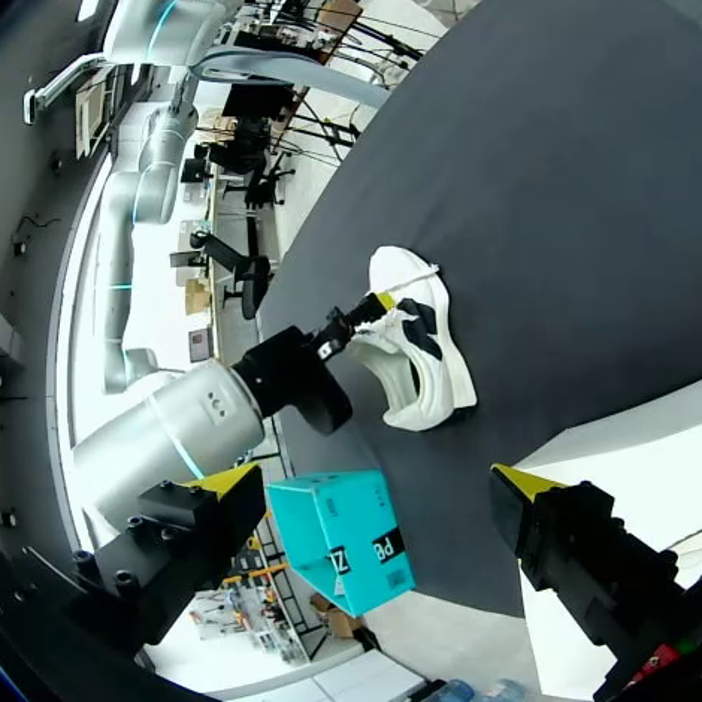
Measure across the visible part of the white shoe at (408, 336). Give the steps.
Physical span ~ 14.0 cm
Endpoints: (351, 353), (447, 326)
Apparent span = sqrt((447 - 351)**2 + (353 - 326)**2) = 100 px
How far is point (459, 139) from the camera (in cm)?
38.8
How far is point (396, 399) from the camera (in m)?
0.435
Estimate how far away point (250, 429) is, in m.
0.249
